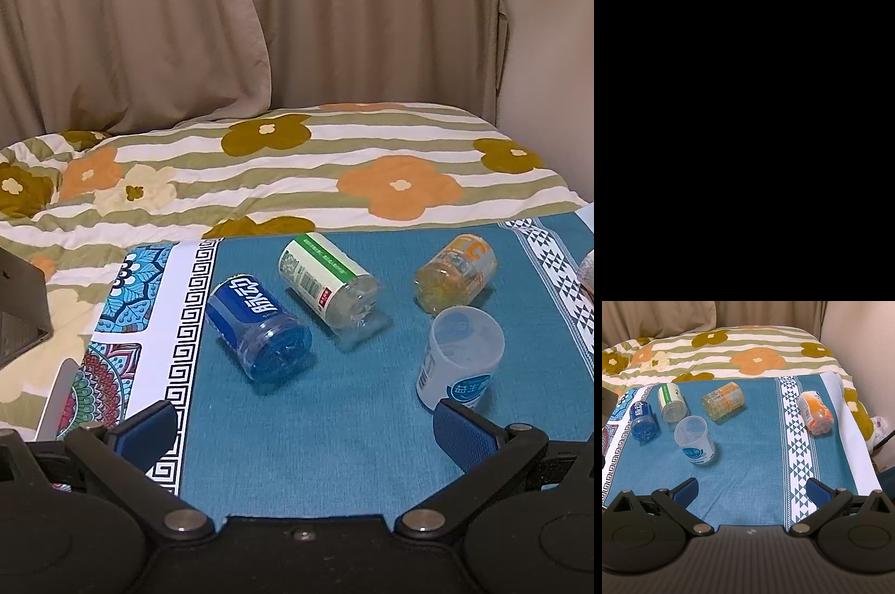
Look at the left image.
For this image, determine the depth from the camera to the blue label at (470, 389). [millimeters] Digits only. 282
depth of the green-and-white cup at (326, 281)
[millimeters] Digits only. 358
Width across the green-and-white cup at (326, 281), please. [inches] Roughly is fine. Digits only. 2
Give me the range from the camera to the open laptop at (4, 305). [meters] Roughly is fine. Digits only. 0.59
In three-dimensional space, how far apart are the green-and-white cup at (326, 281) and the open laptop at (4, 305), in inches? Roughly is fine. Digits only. 24
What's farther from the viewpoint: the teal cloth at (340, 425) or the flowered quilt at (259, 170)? flowered quilt
